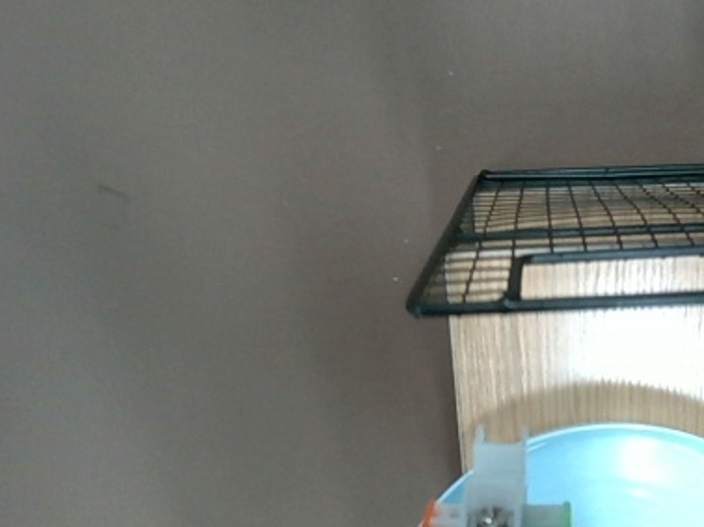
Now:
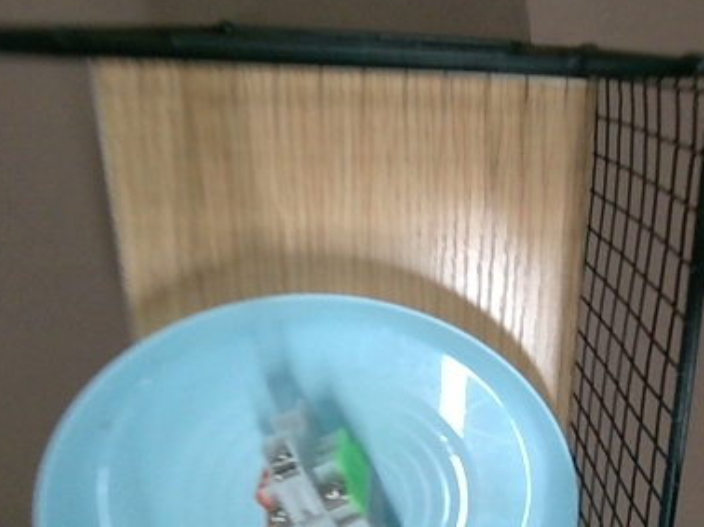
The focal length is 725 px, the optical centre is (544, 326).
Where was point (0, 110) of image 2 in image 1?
[319, 253]
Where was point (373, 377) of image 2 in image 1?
[645, 481]
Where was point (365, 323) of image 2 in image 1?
[643, 440]
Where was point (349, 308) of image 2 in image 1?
[633, 431]
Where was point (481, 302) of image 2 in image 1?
out of view
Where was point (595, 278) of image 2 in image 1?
out of view
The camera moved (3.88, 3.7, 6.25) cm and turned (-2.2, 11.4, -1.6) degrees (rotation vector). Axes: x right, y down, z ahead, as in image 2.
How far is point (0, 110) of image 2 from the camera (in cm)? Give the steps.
Match in image 1: (319, 253)
Lens distortion: small
Corrected for the turn = (319, 253) rotated by (2.2, -11.4, 1.6) degrees = (149, 208)
Disparity in x = 149 − 0 = 149 px
Pixels from centre = 149 − 544 = -395 px
Depth = (focal length × move right − pixels from centre × move ahead) ÷ disparity = (725 × 3.88 − (-395) × 6.25) ÷ 149 = (2813 − (-2468.75)) ÷ 149 = 5281.75 ÷ 149 = 35.4 cm
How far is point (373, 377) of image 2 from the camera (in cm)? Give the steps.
Match in image 1: (645, 481)
Lens distortion: small
Corrected for the turn = (645, 481) rotated by (2.2, -11.4, 1.6) degrees = (496, 452)
Disparity in x = 496 − 373 = 123 px
Pixels from centre = 496 − 544 = -48 px
Depth = (focal length × move right − pixels from centre × move ahead) ÷ disparity = (725 × 3.88 − (-48) × 6.25) ÷ 123 = (2813 − (-300)) ÷ 123 = 3113 ÷ 123 = 25.3 cm
